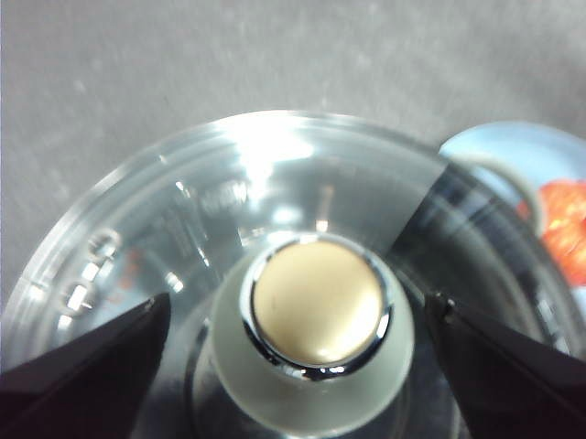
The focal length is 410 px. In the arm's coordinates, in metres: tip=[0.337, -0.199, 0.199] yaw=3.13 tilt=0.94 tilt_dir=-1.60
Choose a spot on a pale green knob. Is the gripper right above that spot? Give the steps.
Pale green knob: at (318, 310)
Where the gripper would land: (299, 304)
Offset right in the picture: about 0.005 m
Offset up in the picture: about -0.005 m
Picture right, in the arm's axes = (cos(yaw), sin(yaw)) = (cos(3.13), sin(3.13)) = (-1.000, 0.012)
Picture up, in the arm's axes = (-sin(yaw), cos(yaw)) = (-0.012, -1.000)
Move = offset right * picture right + offset up * picture up = 0.005 * (-1.000, 0.012) + (-0.005) * (-0.012, -1.000) = (-0.005, 0.005) m
New position = tip + move = (0.337, -0.199) + (-0.005, 0.005) = (0.332, -0.194) m
Distance to move = sqrt((-0.005)^2 + 0.005^2) = 0.007 m
Lined up (within 0.02 m)? 0.007 < 0.02, so yes
